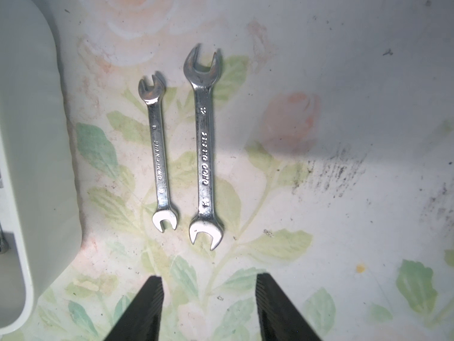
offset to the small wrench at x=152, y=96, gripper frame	left 4.1 cm, up 6.2 cm, forward 10.2 cm
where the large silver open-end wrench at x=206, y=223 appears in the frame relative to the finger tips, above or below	above
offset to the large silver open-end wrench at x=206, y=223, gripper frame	right 0.2 cm, down 3.2 cm, forward 7.2 cm
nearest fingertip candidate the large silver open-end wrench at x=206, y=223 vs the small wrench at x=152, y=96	the large silver open-end wrench
